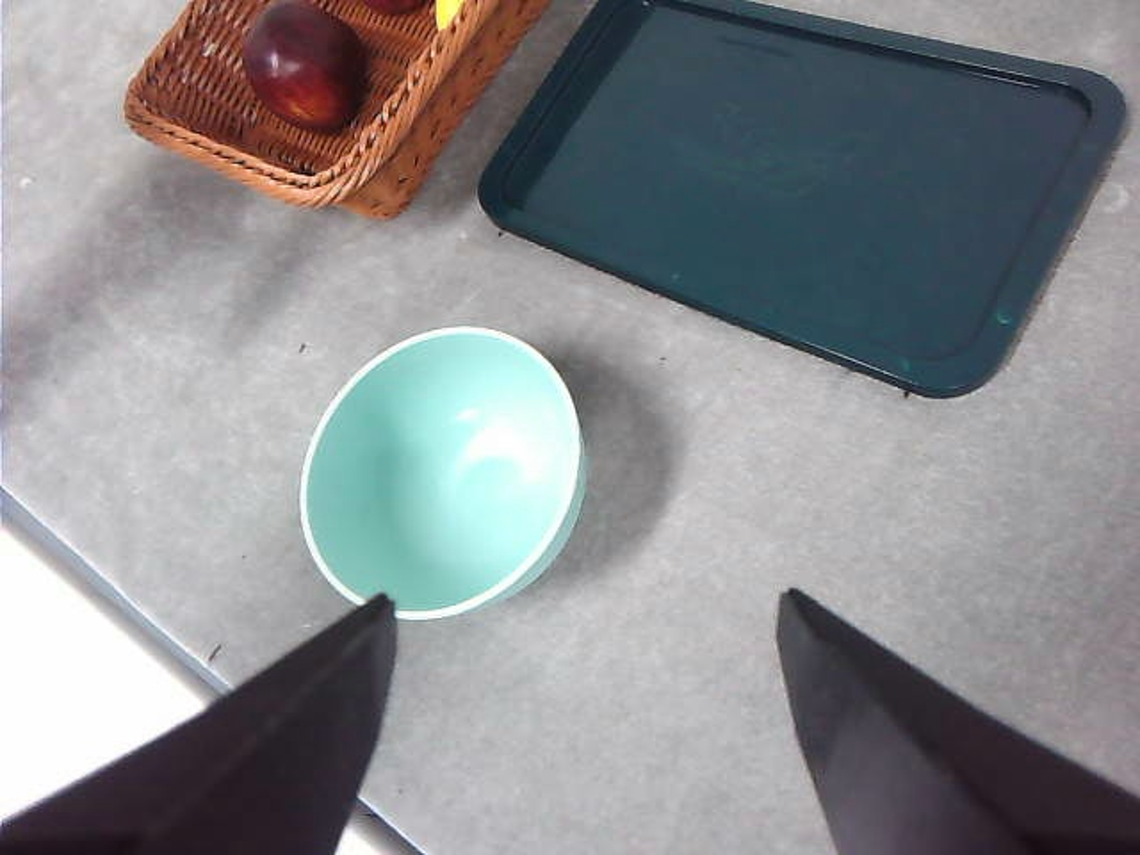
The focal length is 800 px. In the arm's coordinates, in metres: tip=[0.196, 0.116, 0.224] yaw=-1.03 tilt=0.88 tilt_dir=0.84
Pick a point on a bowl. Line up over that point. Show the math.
Bowl: pixel (446, 471)
Going straight down, the gripper lands at: (765, 735)
Offset right in the picture ≈ -0.135 m
Offset up in the picture ≈ 0.116 m
Picture right, in the arm's axes = (cos(yaw), sin(yaw)) = (cos(-1.03), sin(-1.03)) = (0.515, -0.857)
Picture up, in the arm's axes = (-sin(yaw), cos(yaw)) = (0.857, 0.515)
Move = offset right × picture right + offset up × picture up = -0.135 × (0.515, -0.857) + 0.116 × (0.857, 0.515) = (0.030, 0.175) m
Target = tip + move = (0.196, 0.116) + (0.030, 0.175) = (0.226, 0.291) m
Length of the move = √(0.030² + 0.175²) = 0.178 m
Lined up already (within 0.02 m)? 0.178 ≥ 0.02, so no
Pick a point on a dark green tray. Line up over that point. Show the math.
Dark green tray: pixel (861, 195)
Going straight down, the gripper lands at: (765, 735)
Offset right in the picture ≈ 0.064 m
Offset up in the picture ≈ 0.224 m
Picture right, in the arm's axes = (cos(yaw), sin(yaw)) = (cos(-1.03), sin(-1.03)) = (0.515, -0.857)
Picture up, in the arm's axes = (-sin(yaw), cos(yaw)) = (0.857, 0.515)
Move = offset right × picture right + offset up × picture up = 0.064 × (0.515, -0.857) + 0.224 × (0.857, 0.515) = (0.225, 0.061) m
Target = tip + move = (0.196, 0.116) + (0.225, 0.061) = (0.421, 0.177) m
Length of the move = √(0.225² + 0.061²) = 0.233 m
Lined up already (within 0.02 m)? 0.233 ≥ 0.02, so no
